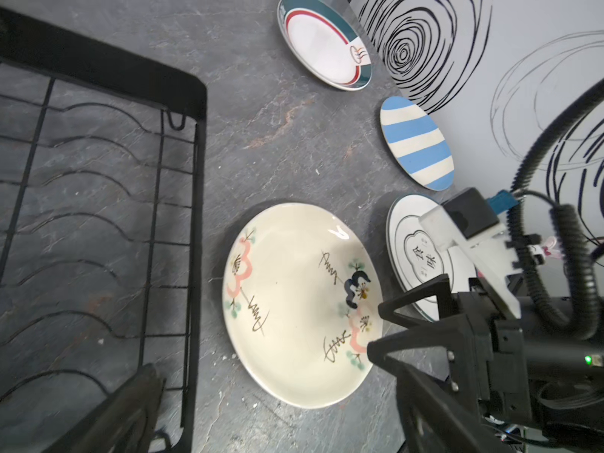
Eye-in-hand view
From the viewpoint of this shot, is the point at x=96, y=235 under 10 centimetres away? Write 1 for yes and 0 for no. 0
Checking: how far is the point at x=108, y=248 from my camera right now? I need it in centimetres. 20.3 centimetres.
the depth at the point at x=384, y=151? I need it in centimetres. 47.4 centimetres.
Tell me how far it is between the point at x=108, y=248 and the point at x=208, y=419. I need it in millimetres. 161 millimetres.
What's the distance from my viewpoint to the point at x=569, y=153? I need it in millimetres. 478 millimetres.
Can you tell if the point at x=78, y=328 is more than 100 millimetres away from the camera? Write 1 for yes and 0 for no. 1
